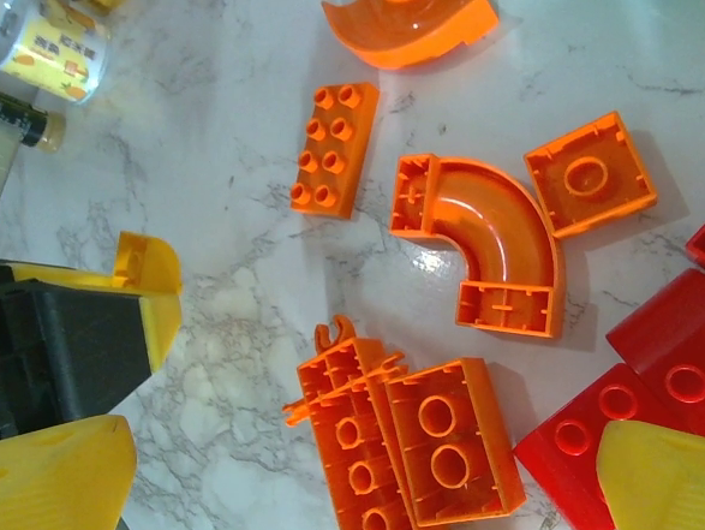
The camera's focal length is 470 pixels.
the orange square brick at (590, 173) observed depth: 0.152 meters
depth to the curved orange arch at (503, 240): 0.163 meters
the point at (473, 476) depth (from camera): 0.147 meters
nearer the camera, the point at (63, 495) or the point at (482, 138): the point at (63, 495)
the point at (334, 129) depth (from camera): 0.219 meters
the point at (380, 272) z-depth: 0.206 meters
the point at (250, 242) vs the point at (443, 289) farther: the point at (250, 242)
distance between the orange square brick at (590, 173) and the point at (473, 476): 0.104 meters
